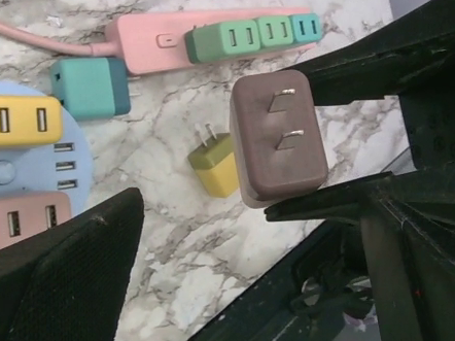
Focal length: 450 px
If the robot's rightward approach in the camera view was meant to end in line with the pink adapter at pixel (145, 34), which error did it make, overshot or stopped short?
Overshot.

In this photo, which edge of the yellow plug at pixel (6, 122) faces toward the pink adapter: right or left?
Right.

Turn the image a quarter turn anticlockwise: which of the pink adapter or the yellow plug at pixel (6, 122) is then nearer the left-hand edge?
The pink adapter.

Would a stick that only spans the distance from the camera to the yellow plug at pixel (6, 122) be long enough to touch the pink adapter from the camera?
No.

